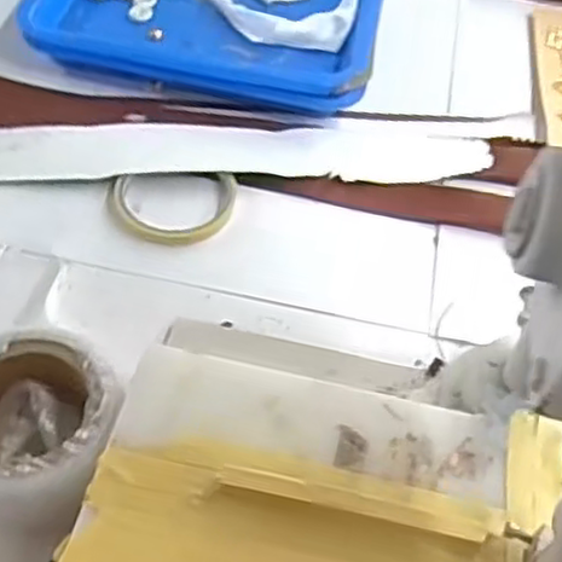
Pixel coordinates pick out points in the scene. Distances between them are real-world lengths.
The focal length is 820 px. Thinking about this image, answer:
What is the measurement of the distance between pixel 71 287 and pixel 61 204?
0.236 ft

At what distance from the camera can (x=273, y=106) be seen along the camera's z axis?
2.149ft

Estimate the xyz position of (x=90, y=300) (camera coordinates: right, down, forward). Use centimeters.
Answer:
(-12.5, 1.3, 53.7)

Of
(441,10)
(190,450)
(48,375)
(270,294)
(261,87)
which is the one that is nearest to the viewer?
(190,450)

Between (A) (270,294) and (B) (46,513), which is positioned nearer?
(B) (46,513)

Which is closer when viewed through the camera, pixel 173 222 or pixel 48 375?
pixel 48 375

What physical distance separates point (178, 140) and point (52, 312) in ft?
0.577

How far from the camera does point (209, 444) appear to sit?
0.421 metres

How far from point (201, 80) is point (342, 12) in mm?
135

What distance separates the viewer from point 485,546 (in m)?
0.395

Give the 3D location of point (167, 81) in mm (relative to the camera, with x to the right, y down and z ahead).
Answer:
(-92, -162, 662)

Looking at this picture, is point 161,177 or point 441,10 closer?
point 161,177

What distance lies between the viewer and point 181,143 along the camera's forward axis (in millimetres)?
623

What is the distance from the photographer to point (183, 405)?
1.420ft

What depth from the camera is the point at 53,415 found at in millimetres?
465

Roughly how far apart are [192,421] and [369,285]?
19.3 centimetres

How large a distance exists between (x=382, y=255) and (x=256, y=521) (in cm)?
24.6

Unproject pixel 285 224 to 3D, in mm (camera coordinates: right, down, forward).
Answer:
(4, -41, 592)

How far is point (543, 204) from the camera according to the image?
0.240 metres

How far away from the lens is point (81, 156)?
607mm

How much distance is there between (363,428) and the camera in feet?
1.418

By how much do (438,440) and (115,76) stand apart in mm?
401

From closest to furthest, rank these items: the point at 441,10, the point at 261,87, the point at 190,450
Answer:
the point at 190,450 → the point at 261,87 → the point at 441,10
